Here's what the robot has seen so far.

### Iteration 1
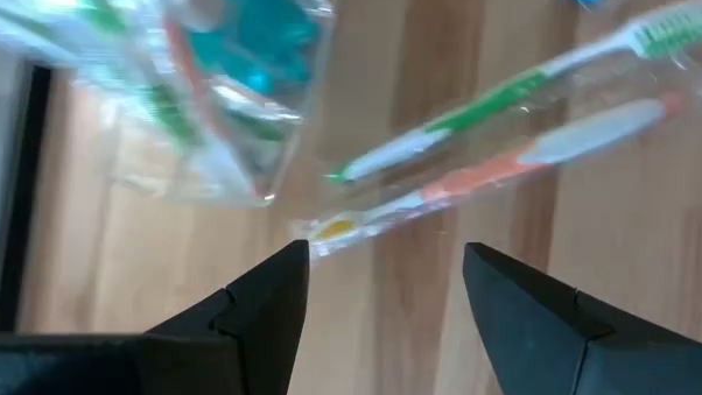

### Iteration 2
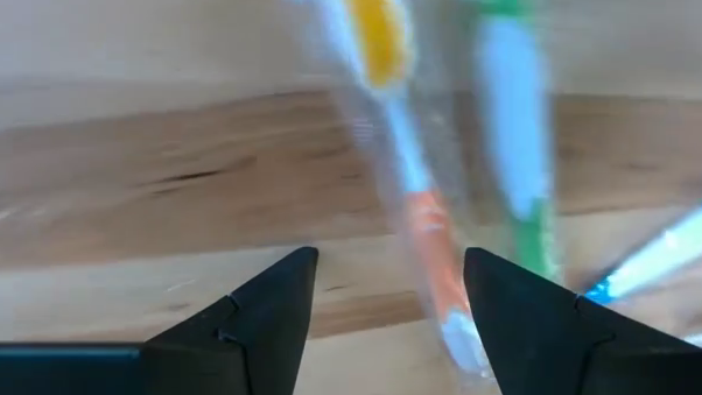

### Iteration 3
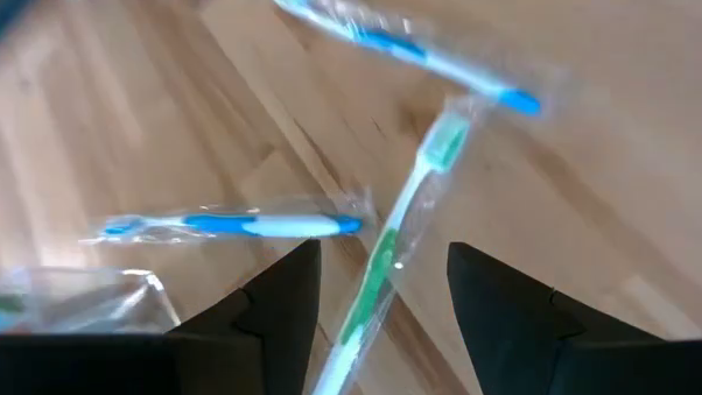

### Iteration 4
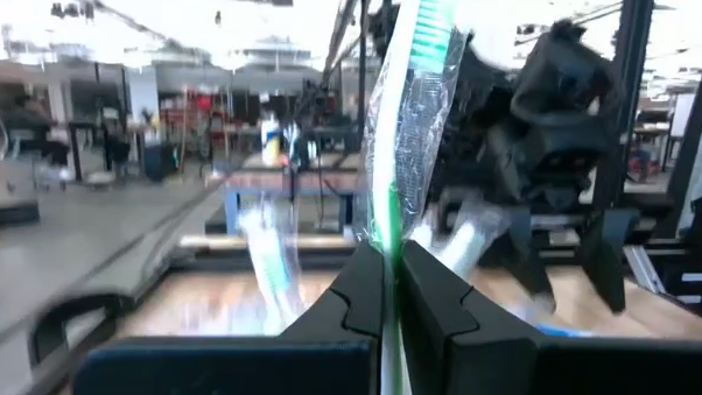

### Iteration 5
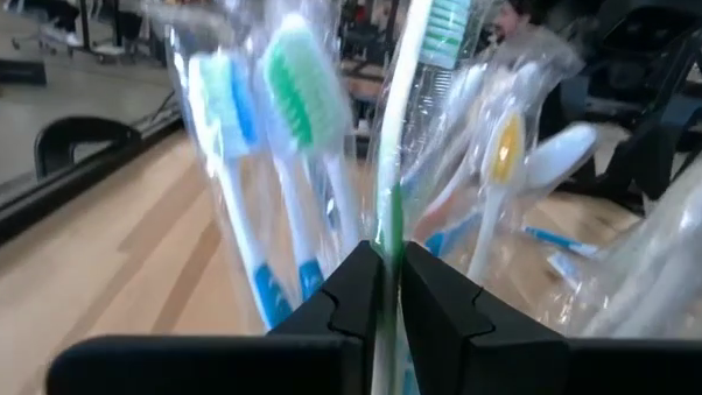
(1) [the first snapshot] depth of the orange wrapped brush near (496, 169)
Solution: ~18.7 centimeters.
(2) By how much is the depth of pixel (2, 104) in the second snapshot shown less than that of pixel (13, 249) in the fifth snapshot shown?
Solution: 20.8 centimeters.
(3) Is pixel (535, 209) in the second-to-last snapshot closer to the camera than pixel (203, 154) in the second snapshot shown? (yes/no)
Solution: No.
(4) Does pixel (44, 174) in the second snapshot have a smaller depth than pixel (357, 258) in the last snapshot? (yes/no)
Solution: Yes.
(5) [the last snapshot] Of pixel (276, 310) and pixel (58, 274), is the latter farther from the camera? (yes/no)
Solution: Yes.
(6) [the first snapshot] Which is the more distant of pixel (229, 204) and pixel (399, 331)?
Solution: Pixel (229, 204).
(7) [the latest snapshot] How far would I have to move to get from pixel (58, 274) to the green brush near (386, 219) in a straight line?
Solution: ~26.0 centimeters.
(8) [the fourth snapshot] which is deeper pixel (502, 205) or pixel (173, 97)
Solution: Pixel (173, 97).
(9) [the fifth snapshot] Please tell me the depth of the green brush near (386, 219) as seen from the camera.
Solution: ~10.2 centimeters.
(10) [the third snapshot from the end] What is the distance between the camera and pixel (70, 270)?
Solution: ~28.6 centimeters.
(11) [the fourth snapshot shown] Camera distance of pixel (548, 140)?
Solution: ~28.6 centimeters.
